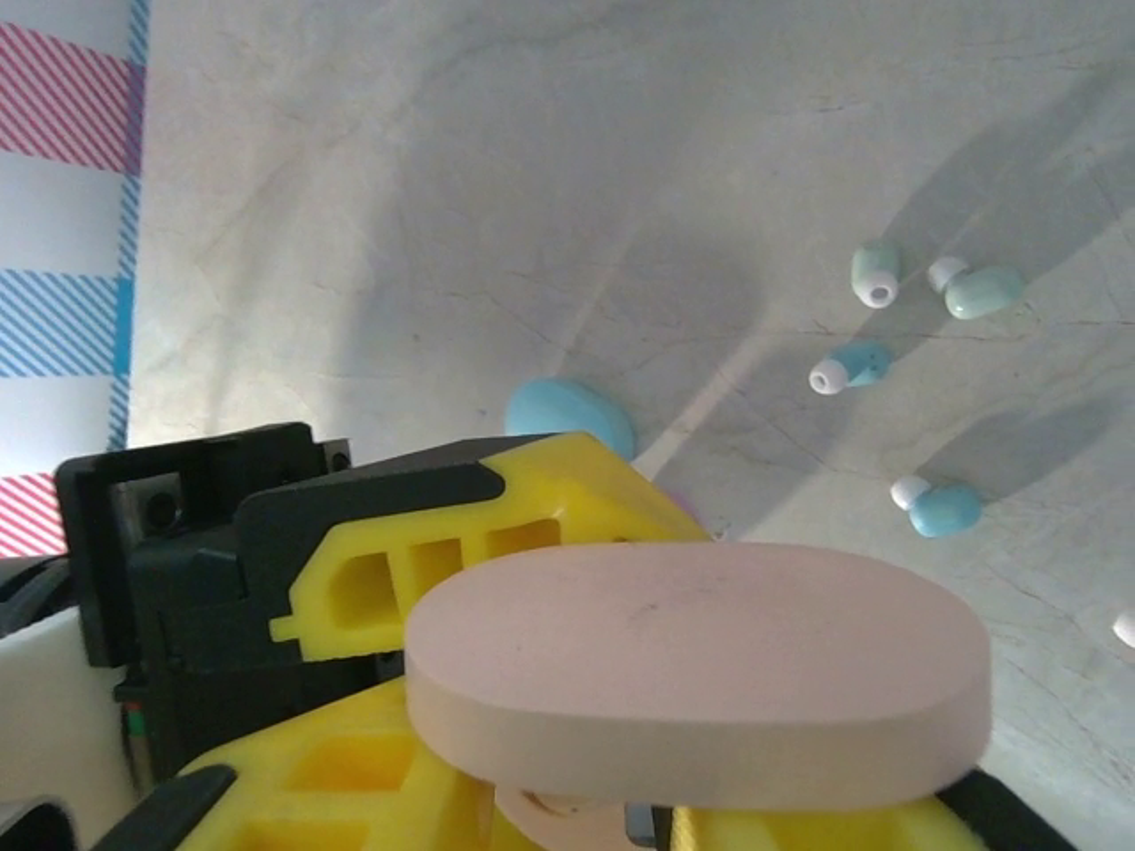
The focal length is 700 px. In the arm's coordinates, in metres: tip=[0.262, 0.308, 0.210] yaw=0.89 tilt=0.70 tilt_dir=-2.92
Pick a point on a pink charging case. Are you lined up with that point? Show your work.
Pink charging case: at (696, 671)
Where the gripper would land if lowered straight down: (866, 497)
Offset right in the image ≈ 0.026 m, after correcting for the viewing angle (in raw pixels, the point is left of the landing spot)
Offset up in the image ≈ 0.013 m, after correcting for the viewing angle (in raw pixels, the point is below the landing spot)
Image right, in the arm's axes = (cos(yaw), sin(yaw)) = (cos(0.89), sin(0.89)) = (0.629, 0.777)
Image up, in the arm's axes = (-sin(yaw), cos(yaw)) = (-0.777, 0.629)
Move = offset right × image right + offset up × image up = 0.026 × (0.629, 0.777) + 0.013 × (-0.777, 0.629) = (0.006, 0.028) m
New position = tip + move = (0.262, 0.308) + (0.006, 0.028) = (0.268, 0.336) m
Length of the move = √(0.006² + 0.028²) = 0.029 m
Lined up (within 0.02 m)? 0.029 ≥ 0.02, so no
